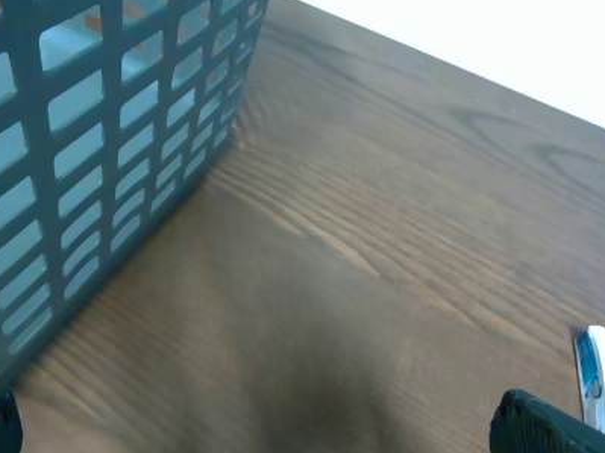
the basket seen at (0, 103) in-plane TCP correction (cm; positive means right and up)	-7, 5
forward distance from the gripper tips along the gripper's pointing direction to the basket (cm)	6
